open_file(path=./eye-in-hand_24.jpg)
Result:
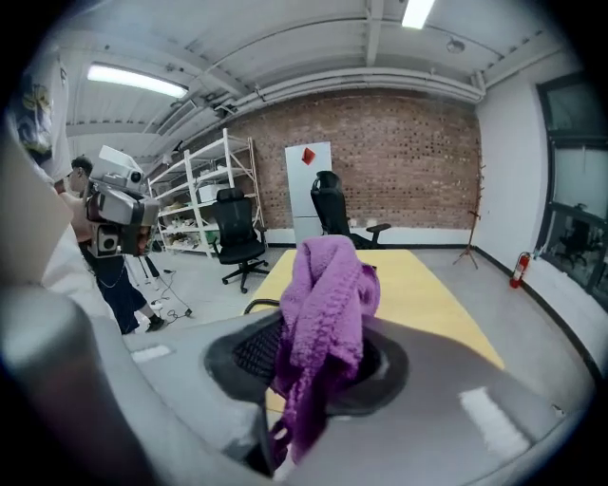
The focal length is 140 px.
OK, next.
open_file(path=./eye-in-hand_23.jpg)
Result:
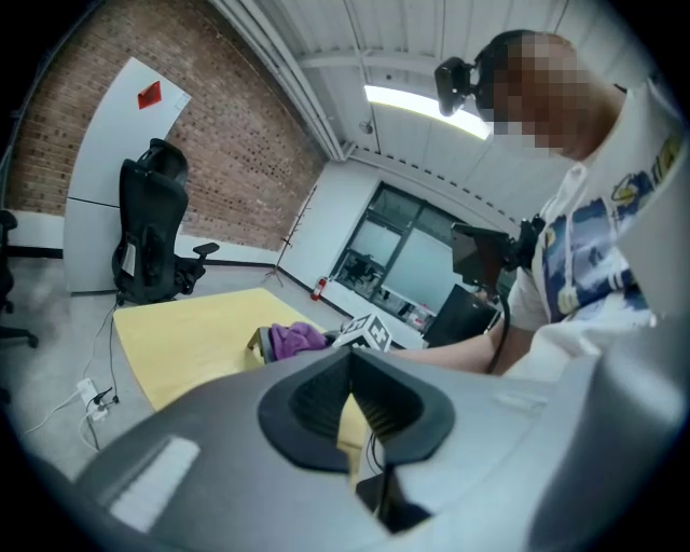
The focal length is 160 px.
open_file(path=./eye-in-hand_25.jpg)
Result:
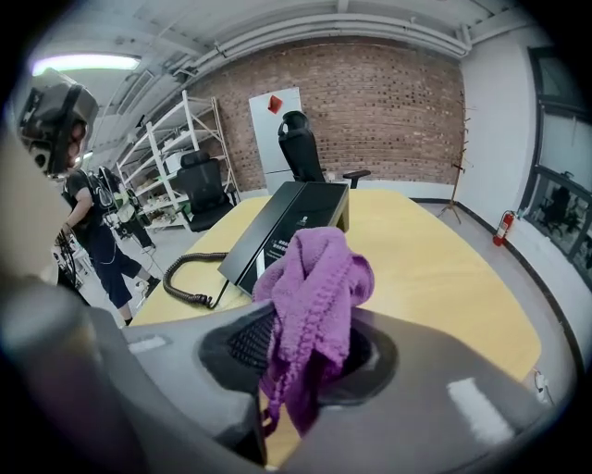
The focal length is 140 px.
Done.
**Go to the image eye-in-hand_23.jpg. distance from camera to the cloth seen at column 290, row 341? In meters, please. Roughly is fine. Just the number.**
0.3

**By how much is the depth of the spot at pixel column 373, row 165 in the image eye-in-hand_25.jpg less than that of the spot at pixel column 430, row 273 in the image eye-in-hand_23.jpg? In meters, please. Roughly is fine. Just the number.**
0.9

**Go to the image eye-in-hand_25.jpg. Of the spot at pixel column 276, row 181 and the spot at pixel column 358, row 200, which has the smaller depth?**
spot at pixel column 358, row 200

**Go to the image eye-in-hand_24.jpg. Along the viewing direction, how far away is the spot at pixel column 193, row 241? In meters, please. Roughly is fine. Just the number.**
2.6

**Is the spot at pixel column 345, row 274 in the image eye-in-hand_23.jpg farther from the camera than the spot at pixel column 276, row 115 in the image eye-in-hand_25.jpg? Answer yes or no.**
Yes.

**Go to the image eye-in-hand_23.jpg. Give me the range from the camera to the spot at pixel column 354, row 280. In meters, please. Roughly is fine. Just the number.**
2.9

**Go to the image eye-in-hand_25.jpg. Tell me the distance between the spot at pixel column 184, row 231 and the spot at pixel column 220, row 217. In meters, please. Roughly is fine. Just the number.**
1.5

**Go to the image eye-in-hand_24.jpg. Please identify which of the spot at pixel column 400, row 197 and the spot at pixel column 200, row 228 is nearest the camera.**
spot at pixel column 400, row 197

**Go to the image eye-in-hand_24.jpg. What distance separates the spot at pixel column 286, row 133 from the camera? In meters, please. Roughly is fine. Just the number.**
1.8

